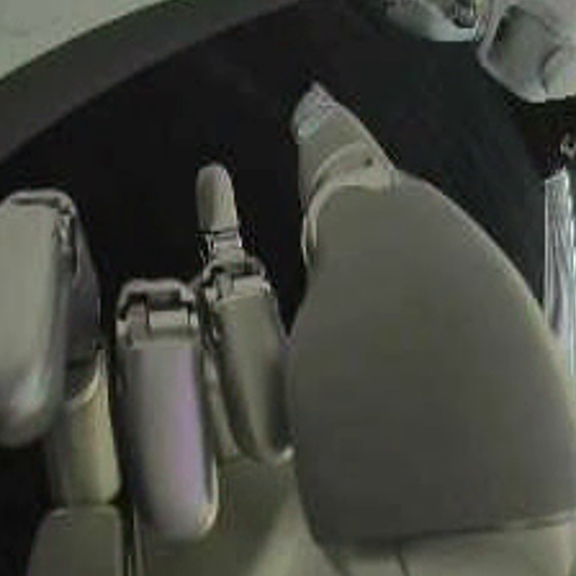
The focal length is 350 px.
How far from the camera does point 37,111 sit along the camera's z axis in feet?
0.719

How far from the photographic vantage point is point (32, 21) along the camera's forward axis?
14.5 centimetres

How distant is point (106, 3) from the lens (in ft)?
0.612

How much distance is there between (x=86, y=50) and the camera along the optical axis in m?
0.217

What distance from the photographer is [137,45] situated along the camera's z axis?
0.884 ft

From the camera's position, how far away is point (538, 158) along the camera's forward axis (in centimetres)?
216.0

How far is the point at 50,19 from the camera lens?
0.511ft
